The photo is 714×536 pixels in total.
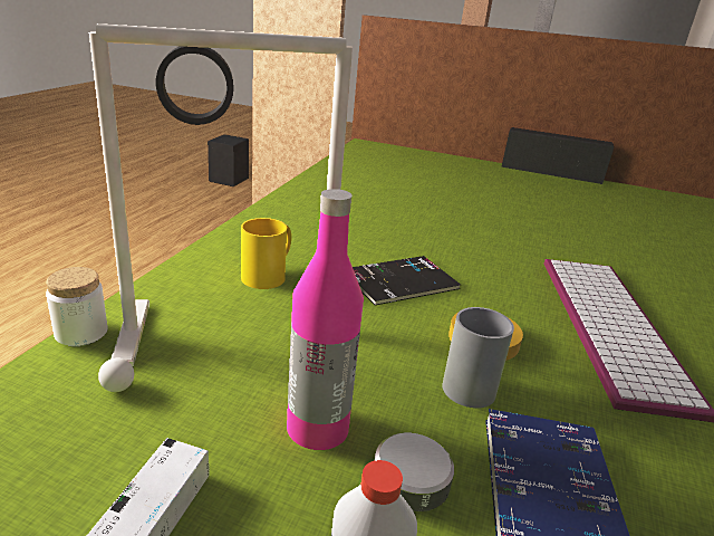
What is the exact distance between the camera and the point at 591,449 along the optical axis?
0.672 meters

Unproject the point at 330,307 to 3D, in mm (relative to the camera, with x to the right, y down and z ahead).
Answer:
(-27, 40, 564)

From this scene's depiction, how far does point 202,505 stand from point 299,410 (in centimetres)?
14.0

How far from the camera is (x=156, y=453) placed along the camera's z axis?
0.570 meters

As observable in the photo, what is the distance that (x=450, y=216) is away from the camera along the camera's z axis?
1.350 m

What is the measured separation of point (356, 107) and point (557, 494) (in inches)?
59.11

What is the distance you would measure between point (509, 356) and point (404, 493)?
340 mm

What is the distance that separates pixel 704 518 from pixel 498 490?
22.7 centimetres

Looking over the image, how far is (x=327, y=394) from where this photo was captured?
2.008ft

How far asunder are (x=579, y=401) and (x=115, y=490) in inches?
23.38

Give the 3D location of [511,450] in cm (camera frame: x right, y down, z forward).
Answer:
(17.7, 21.0, 65.6)

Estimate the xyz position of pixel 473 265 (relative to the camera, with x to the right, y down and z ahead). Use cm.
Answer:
(23.0, -0.6, 112.4)

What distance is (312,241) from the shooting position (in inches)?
45.37

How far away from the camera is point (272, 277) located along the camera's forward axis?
0.958 m

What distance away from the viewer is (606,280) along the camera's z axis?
1.078m

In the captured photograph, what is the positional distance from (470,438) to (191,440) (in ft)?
1.100

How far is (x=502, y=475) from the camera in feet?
2.039

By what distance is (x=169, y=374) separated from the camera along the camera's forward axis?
739 millimetres
